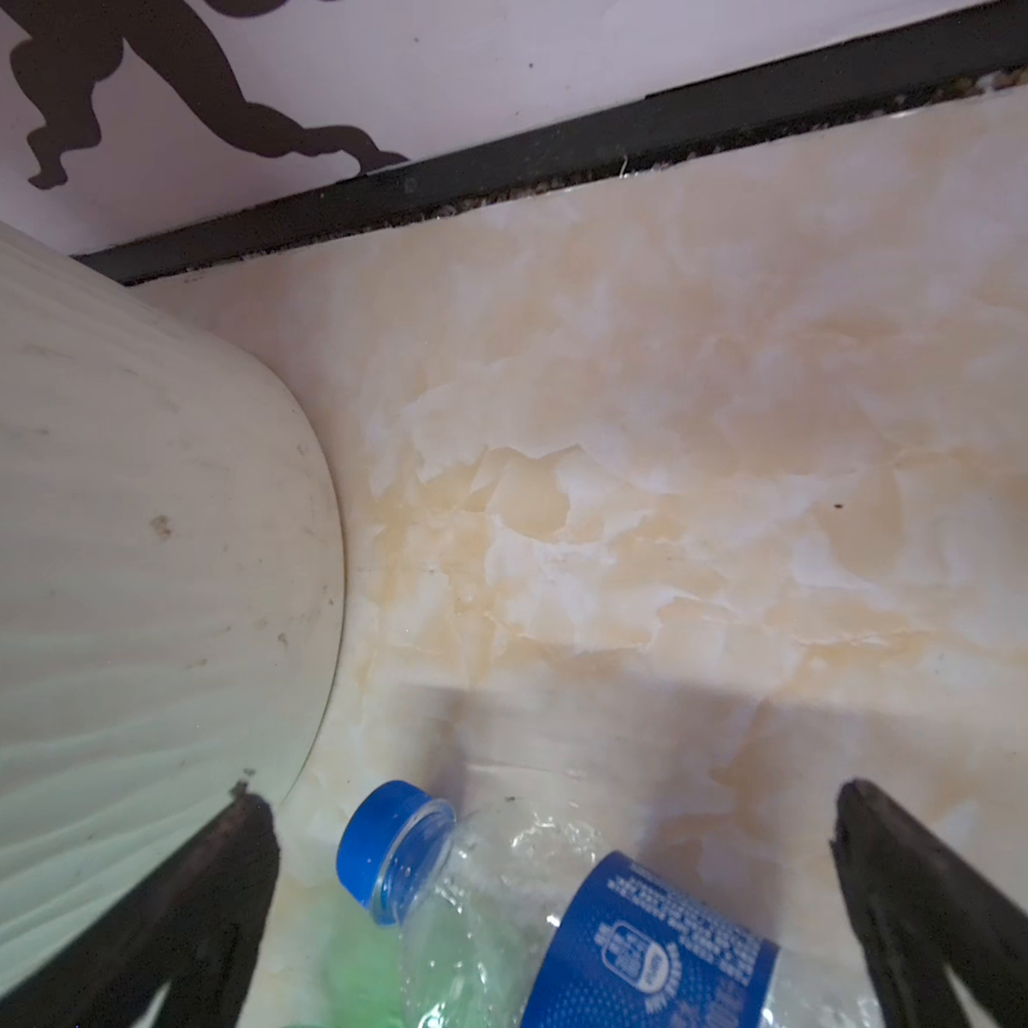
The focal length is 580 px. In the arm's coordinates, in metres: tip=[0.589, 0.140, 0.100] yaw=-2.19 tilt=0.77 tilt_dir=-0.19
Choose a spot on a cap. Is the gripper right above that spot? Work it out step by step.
Cap: pixel (397, 801)
Where the gripper would land: (649, 732)
Gap right in the image ≈ -0.070 m
Gap up in the image ≈ -0.018 m
Image right, in the arm's axes = (cos(yaw), sin(yaw)) = (cos(-2.19), sin(-2.19)) = (-0.580, -0.814)
Image up, in the arm's axes = (-sin(yaw), cos(yaw)) = (0.814, -0.580)
Move = gap right × image right + gap up × image up = -0.070 × (-0.580, -0.814) + (-0.018) × (0.814, -0.580) = (0.026, 0.067) m
Goal = tip + move = (0.589, 0.140) + (0.026, 0.067) = (0.615, 0.207) m
Length of the move = √(0.026² + 0.067²) = 0.072 m
Lined up (within 0.02 m)? 0.072 ≥ 0.02, so no
